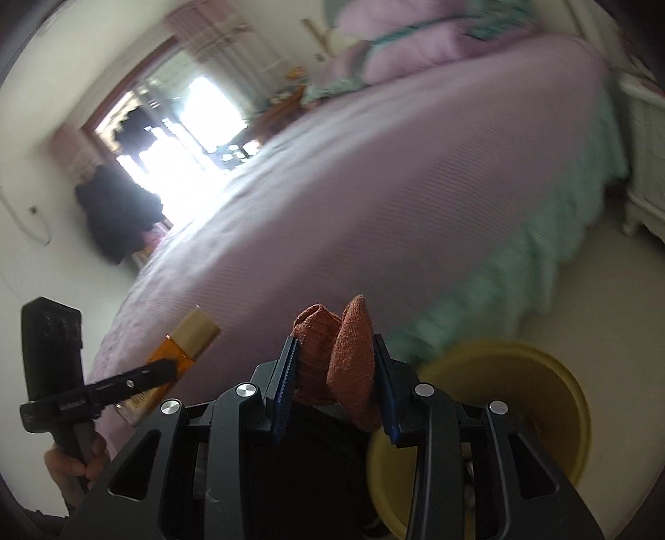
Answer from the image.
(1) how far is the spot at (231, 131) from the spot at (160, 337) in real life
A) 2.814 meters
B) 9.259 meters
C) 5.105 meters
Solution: A
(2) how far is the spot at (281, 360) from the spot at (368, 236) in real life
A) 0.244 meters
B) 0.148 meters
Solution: B
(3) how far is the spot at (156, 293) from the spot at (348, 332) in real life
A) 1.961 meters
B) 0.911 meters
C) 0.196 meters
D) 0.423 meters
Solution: D
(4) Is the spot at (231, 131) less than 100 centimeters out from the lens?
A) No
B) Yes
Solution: A
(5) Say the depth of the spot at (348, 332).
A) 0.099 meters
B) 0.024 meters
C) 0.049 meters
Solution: A
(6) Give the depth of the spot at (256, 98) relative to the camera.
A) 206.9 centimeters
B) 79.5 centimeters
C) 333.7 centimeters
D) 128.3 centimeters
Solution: A
